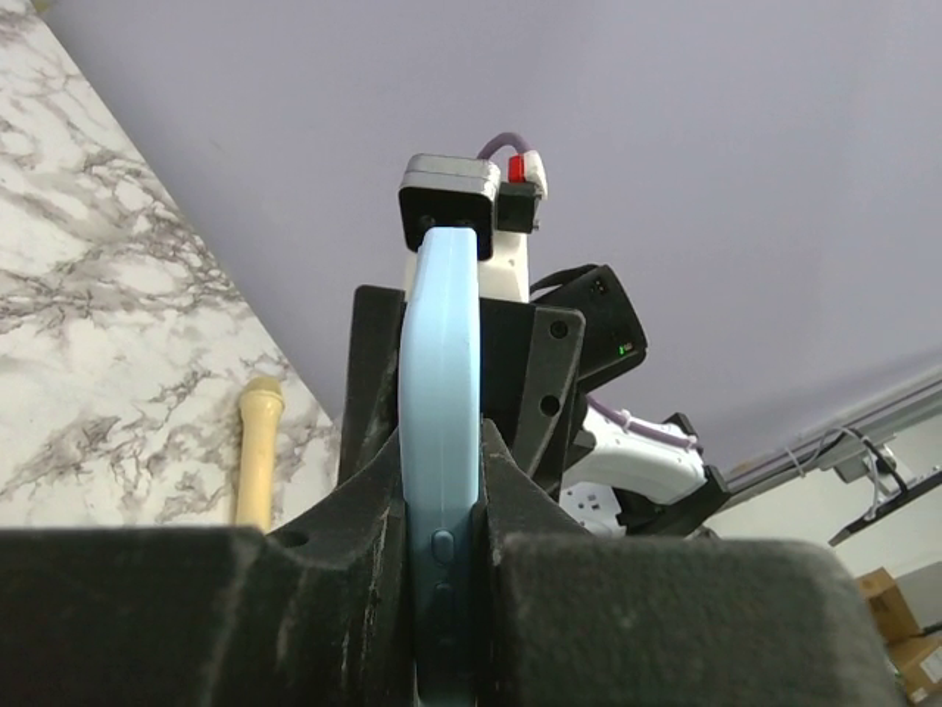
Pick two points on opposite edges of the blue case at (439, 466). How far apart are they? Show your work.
True span ≈ 1.2 cm
Edge pixels: (402, 466), (479, 466)
Span in the image = 479 - 402 = 77 px
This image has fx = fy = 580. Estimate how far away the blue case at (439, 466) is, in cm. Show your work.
Depth = focal length · true span / span in the image = 580 · 1.2 / 77 = 9.0 cm
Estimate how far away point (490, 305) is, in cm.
25.1
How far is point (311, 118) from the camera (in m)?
0.745
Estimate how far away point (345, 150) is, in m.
0.751
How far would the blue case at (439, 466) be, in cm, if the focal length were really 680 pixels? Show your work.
Depth = focal length · true span / span in the image = 680 · 1.2 / 77 = 10.6 cm
